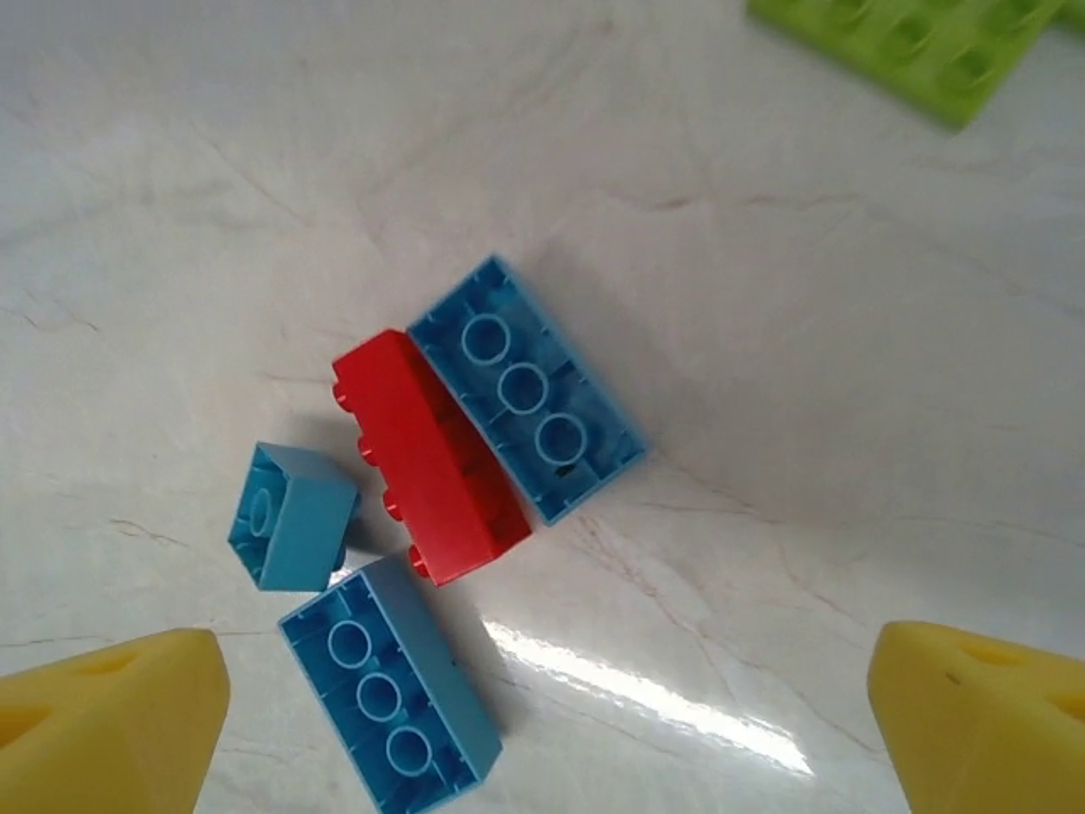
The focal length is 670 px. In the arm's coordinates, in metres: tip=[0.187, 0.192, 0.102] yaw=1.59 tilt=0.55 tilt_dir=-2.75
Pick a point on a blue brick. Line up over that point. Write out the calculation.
Blue brick: at (545, 414)
Where the gripper would land: (619, 552)
Offset right in the image ≈ -0.016 m
Offset up in the image ≈ 0.037 m
Image right, in the arm's axes = (cos(yaw), sin(yaw)) = (cos(1.59), sin(1.59)) = (-0.019, 1.000)
Image up, in the arm's axes = (-sin(yaw), cos(yaw)) = (-1.000, -0.019)
Move = offset right × image right + offset up × image up = -0.016 × (-0.019, 1.000) + 0.037 × (-1.000, -0.019) = (-0.037, -0.017) m
Goal = tip + move = (0.187, 0.192) + (-0.037, -0.017) = (0.150, 0.175) m
Distance to move = √((-0.037)² + (-0.017)²) = 0.041 m
Lined up already (within 0.02 m)? 0.041 ≥ 0.02, so no
